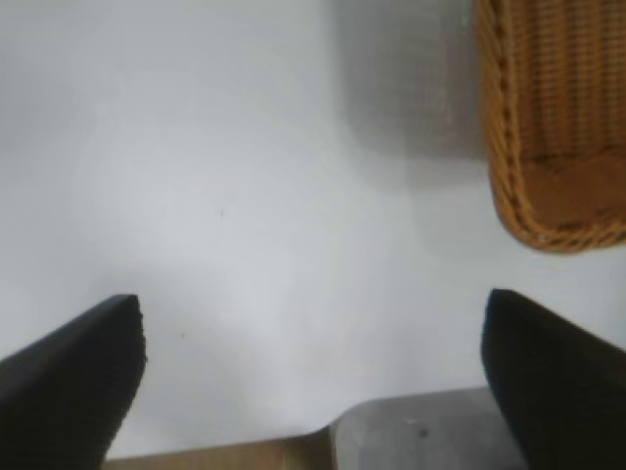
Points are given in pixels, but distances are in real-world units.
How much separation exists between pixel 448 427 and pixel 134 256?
26.7 cm

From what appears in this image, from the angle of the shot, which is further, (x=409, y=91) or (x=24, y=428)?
(x=409, y=91)

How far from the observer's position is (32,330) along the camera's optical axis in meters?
0.344

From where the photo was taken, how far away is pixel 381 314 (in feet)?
1.193

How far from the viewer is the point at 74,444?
9.3cm

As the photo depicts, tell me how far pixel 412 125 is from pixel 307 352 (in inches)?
6.89

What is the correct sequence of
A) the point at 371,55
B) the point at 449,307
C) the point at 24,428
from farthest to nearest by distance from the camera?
the point at 449,307, the point at 371,55, the point at 24,428

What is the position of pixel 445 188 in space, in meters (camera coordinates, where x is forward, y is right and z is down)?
(0.344, 0.086, -0.023)

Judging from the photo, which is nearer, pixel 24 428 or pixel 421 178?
pixel 24 428

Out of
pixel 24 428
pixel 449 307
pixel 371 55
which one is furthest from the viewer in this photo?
pixel 449 307

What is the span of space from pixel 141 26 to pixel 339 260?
0.635 feet

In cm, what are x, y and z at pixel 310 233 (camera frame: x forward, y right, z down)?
(34.4, -0.6, 0.8)

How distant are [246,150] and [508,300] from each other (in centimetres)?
24.1

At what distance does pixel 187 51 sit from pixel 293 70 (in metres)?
0.066

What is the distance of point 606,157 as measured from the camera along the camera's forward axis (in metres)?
0.324

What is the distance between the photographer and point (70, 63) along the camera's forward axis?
1.004 ft

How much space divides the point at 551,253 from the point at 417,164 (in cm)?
10.6

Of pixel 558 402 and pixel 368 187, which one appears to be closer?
pixel 558 402

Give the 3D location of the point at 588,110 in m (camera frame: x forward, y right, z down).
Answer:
(0.321, 0.170, -0.070)

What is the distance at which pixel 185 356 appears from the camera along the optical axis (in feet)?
1.177

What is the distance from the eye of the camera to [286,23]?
1.020ft

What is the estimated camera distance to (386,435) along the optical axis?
389 mm

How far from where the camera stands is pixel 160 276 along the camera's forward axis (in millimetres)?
343
